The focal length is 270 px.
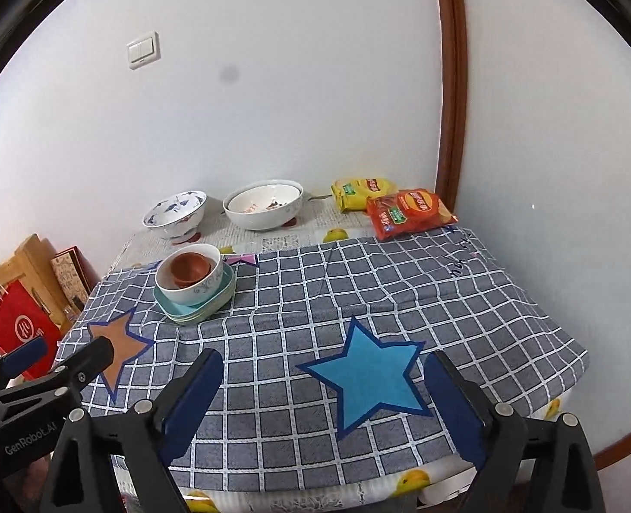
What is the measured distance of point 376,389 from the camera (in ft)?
0.96

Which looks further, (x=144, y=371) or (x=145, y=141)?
(x=145, y=141)

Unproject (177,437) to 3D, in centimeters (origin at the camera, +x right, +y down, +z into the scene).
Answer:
(-4.7, 5.8, 6.4)

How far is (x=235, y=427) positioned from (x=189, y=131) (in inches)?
26.66

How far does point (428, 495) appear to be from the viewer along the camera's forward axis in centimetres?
18.9

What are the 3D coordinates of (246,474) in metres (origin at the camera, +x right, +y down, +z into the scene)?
(-0.080, 0.237, 0.213)

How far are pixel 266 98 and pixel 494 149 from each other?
23.07 inches

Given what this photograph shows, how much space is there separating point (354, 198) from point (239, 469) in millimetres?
588

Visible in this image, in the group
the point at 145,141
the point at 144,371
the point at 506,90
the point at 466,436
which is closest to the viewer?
the point at 466,436

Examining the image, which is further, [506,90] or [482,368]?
[506,90]

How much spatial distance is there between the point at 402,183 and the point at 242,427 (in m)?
0.76

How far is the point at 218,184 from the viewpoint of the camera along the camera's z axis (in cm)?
69.4

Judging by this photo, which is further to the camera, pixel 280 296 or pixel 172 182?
pixel 172 182

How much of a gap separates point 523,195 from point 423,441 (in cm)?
54.3

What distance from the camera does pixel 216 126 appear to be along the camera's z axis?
1.982ft

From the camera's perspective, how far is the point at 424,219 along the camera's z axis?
539 mm

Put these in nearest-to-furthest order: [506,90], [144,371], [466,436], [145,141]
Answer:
[466,436] < [144,371] < [506,90] < [145,141]

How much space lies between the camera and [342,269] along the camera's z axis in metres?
0.48

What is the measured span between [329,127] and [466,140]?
392mm

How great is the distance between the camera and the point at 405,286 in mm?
418

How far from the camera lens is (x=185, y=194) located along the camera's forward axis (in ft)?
2.20

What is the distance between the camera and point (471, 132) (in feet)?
1.93

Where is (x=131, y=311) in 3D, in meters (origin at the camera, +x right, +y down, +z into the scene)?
(-0.356, 0.097, 0.415)
